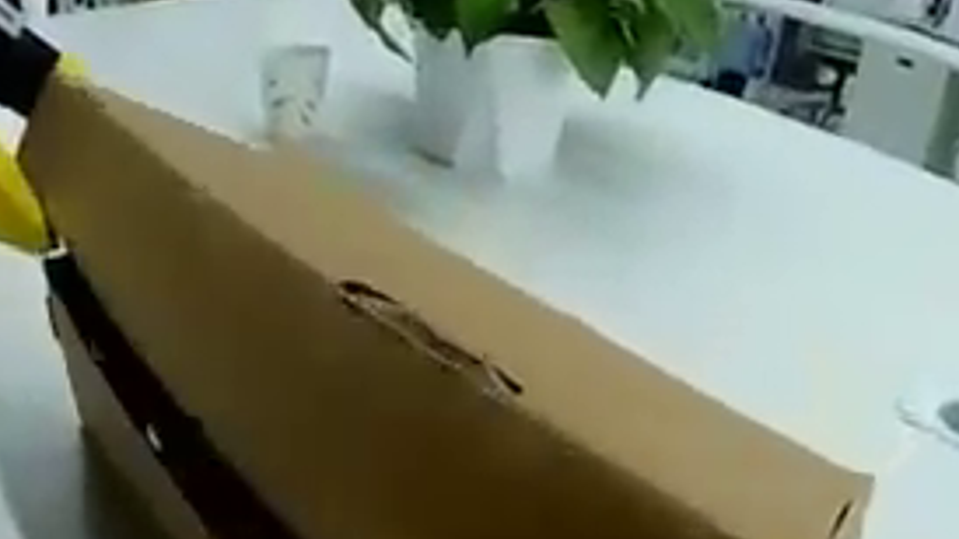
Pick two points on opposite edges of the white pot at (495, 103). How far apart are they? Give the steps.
Actual size ≈ 13.3 cm
Opposite edges: (416, 103), (563, 108)
Apparent size = sqrt((563 - 416)^2 + (108 - 103)^2) = 147 px
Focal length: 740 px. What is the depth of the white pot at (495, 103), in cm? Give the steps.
Depth = focal length * actual size / apparent size = 740 * 13.3 / 147 = 67.0 cm
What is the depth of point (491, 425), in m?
0.11
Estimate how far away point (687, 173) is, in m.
0.73
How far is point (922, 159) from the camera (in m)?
2.92
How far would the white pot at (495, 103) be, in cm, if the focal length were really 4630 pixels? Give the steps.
Depth = focal length * actual size / apparent size = 4630 * 13.3 / 147 = 418.9 cm
